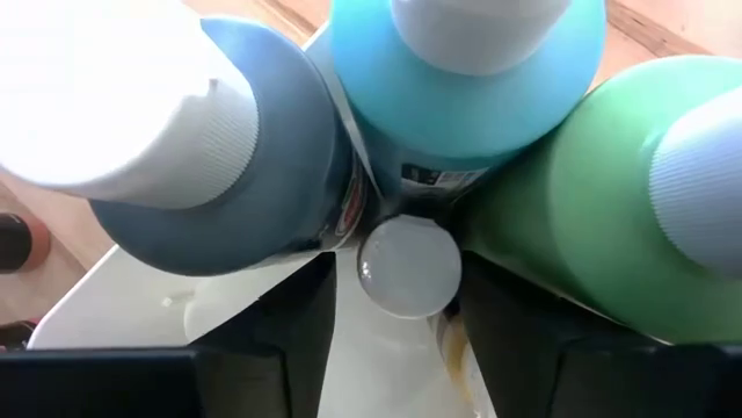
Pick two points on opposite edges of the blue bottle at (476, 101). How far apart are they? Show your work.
Actual size ≈ 3.9 cm
Opposite edges: (349, 101), (579, 101)
Size in the image = 579 - 349 = 230 px
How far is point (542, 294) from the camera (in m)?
0.077
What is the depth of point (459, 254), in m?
0.096
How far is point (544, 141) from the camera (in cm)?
6.9
